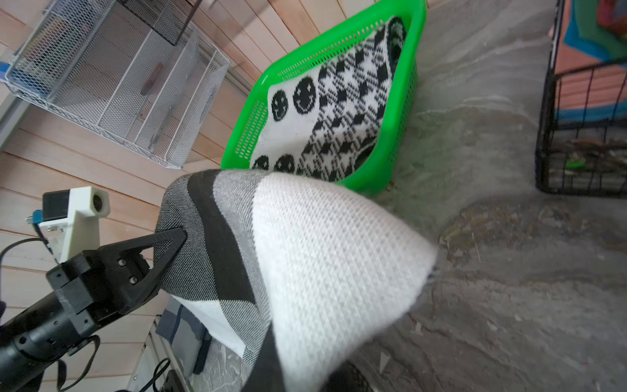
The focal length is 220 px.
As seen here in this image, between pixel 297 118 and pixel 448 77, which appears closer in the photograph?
pixel 448 77

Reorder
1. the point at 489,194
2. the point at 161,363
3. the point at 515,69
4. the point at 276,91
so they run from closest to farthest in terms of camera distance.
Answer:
1. the point at 489,194
2. the point at 515,69
3. the point at 276,91
4. the point at 161,363

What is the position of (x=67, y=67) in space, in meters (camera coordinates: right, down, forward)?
(-0.466, -0.234, 0.433)

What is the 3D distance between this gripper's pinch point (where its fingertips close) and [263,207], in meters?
0.05

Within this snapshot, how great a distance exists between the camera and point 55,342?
0.667ft

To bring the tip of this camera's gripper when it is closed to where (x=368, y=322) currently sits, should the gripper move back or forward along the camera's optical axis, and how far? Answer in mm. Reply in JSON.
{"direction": "back", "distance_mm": 23}

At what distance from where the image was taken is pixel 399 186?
0.951 feet

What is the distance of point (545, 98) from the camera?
167 mm

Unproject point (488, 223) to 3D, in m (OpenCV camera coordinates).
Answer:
(0.182, 0.027, 0.214)

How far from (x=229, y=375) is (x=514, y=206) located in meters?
0.27

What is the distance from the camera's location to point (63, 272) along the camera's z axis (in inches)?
7.87

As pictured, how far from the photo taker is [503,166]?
0.730 feet

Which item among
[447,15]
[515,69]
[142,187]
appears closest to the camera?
[515,69]

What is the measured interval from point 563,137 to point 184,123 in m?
0.68

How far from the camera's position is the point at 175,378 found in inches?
17.79

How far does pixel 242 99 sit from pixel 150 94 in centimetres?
26.9

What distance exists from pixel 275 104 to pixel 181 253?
13.05 inches

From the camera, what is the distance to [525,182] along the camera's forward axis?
20.7cm

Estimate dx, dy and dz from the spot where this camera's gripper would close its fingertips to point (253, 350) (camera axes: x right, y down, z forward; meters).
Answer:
(-0.038, 0.061, 0.073)

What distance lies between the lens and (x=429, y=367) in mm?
206

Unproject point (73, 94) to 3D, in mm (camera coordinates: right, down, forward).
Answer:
(-468, -190, 447)

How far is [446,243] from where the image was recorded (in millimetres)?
232

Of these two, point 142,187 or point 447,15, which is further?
point 142,187

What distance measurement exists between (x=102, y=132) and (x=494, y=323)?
2.323 ft

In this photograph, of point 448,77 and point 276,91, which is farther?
point 276,91

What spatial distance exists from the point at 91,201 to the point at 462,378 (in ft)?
1.31

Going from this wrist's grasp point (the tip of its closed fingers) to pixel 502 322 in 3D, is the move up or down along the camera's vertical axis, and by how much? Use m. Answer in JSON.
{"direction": "down", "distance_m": 0.051}
